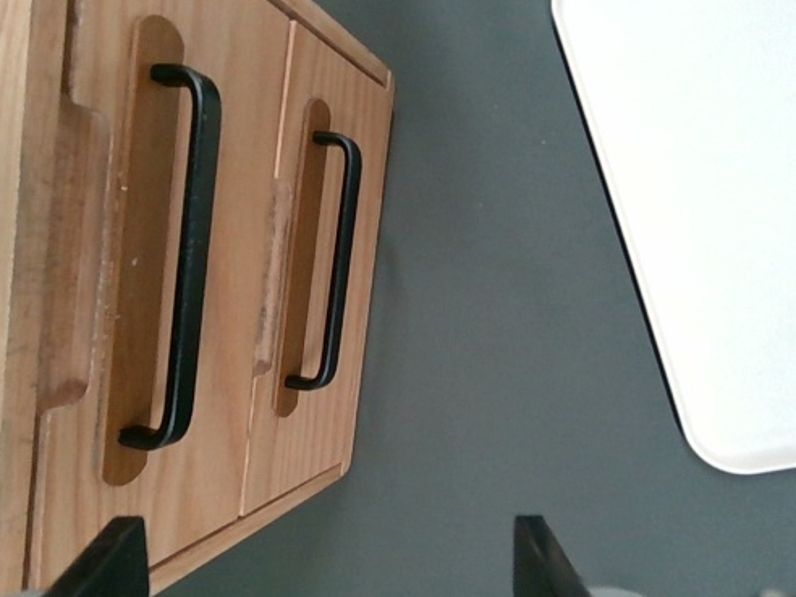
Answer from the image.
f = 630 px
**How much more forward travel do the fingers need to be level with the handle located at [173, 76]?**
5.0 inches

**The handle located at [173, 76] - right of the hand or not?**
nope

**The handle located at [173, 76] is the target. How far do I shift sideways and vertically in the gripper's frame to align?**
left: 2.8 inches and up: 5.5 inches

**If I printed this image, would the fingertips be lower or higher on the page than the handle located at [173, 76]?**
lower

